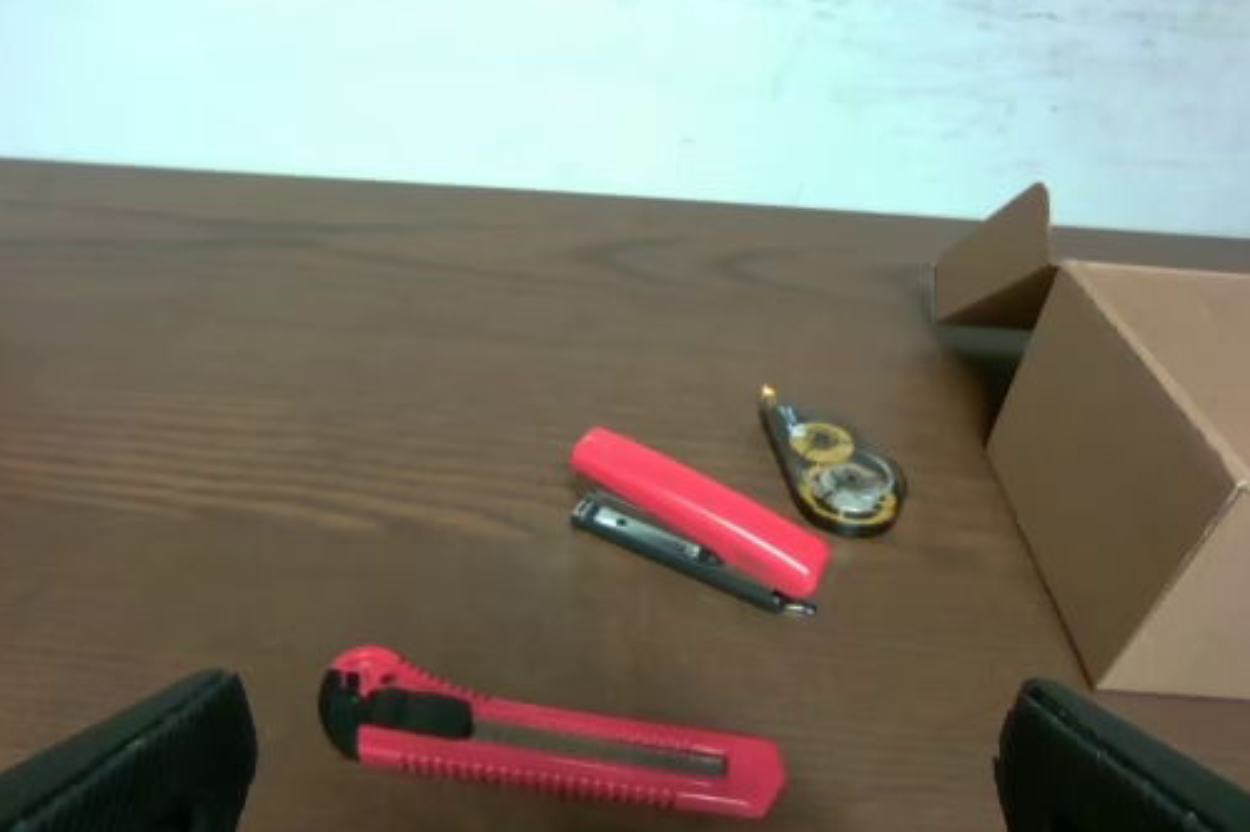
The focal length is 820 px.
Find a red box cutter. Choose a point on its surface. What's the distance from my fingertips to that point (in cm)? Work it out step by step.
Where the fingertips would meet: pixel (614, 724), depth ≈ 9.5 cm
Red box cutter: pixel (407, 722), depth ≈ 24.7 cm
Forward = object depth - fingertip depth = 24.7 - 9.5 = 15.2 cm
Right of the fingertips ≈ -6.5 cm
Down from the fingertips ≈ 5.3 cm
Distance = sqrt(forward^2 + right^2 + down^2) = sqrt(15.2^2 + (-6.5)^2 + 5.3^2) = 17.4 cm
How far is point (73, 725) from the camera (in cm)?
25.3
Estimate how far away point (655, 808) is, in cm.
24.3
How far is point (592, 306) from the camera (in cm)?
47.1
